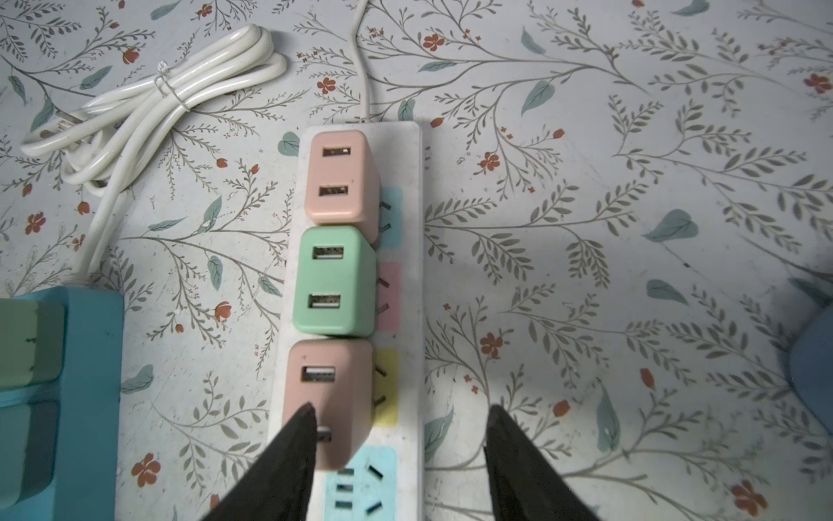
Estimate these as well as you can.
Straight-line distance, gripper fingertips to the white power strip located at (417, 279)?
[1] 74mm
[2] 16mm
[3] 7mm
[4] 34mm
1
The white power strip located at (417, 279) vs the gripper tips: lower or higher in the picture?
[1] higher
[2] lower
1
